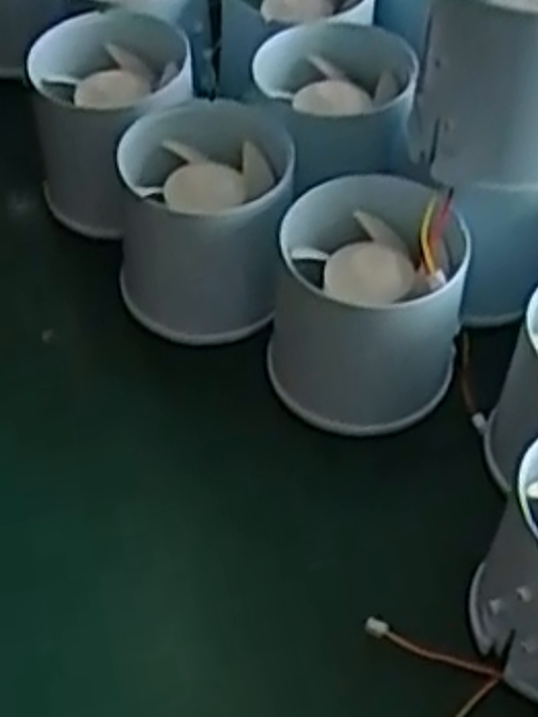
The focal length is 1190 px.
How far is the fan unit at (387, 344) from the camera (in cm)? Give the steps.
Opposite edges: (367, 175), (367, 437)
Real size ≈ 7.5 cm
Size in pixels = 437 − 175 = 262 px
Distance from the camera = focal length × real size ÷ size in pixels = 1190 × 7.5 ÷ 262 = 34.1 cm
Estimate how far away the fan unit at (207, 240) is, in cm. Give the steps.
Opposite edges: (204, 99), (204, 346)
Real size ≈ 7.6 cm
Size in pixels = 346 − 99 = 247 px
Distance from the camera = focal length × real size ÷ size in pixels = 1190 × 7.6 ÷ 247 = 36.6 cm
